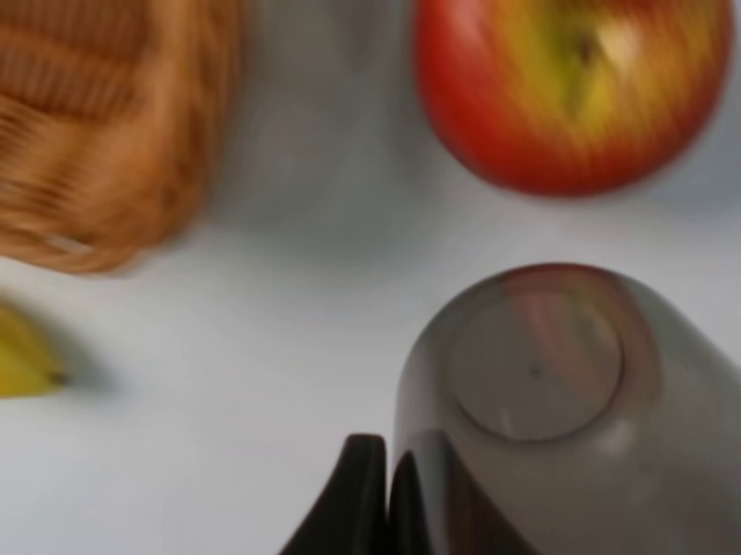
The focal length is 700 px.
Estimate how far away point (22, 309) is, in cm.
25.7
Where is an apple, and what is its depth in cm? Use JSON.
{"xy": [557, 97], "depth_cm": 15.8}
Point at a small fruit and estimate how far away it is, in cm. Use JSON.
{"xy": [29, 367], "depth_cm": 25.2}
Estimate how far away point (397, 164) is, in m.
0.233
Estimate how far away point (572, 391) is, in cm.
24.6
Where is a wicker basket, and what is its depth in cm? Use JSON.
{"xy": [117, 87], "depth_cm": 21.0}
